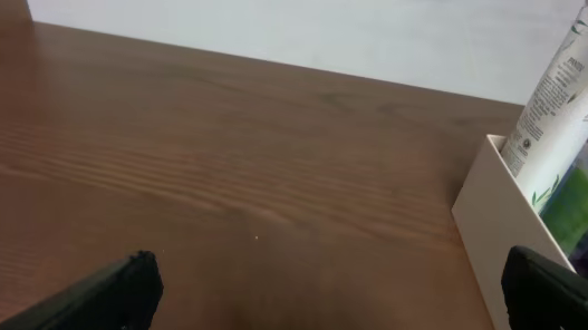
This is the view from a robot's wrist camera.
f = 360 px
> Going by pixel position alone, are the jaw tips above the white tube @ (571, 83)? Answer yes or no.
No.
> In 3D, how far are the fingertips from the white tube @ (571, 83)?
The white tube @ (571, 83) lies roughly 23.2 centimeters from the fingertips.
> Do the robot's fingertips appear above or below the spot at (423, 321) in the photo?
The robot's fingertips appear above the spot at (423, 321) in the photo.
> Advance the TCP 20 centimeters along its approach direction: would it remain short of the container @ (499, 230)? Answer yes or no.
no
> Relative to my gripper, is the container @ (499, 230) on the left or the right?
With respect to the fingers, the container @ (499, 230) is located on the right.
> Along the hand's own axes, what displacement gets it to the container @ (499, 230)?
The hand-frame displacement from the fingertips to the container @ (499, 230) is 13.1 centimeters right, 10.5 centimeters down and 13.9 centimeters forward.
